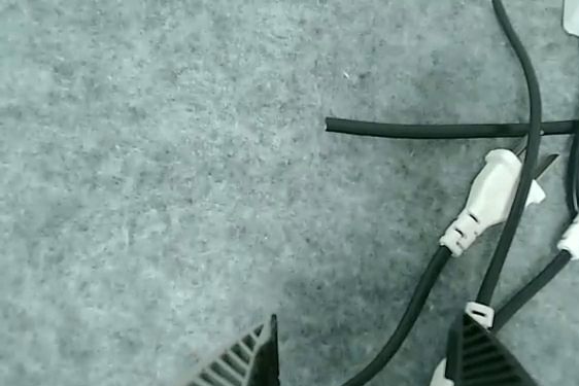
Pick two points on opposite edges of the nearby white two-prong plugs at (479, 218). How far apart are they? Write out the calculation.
Actual size ≈ 3.5 cm
Edges: (459, 255), (515, 154)
Size in the image = √((515 - 459)² + (255 - 154)²) = 115 px
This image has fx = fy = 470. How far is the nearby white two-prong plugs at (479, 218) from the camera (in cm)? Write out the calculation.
Depth = focal length · actual size / size in the image = 470 · 3.5 / 115 = 14.3 cm
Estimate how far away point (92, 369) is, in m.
0.127
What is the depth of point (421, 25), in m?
0.150
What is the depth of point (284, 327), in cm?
13.6
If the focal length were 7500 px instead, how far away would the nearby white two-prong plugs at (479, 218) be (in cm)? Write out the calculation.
Depth = focal length · actual size / size in the image = 7500 · 3.5 / 115 = 228.3 cm
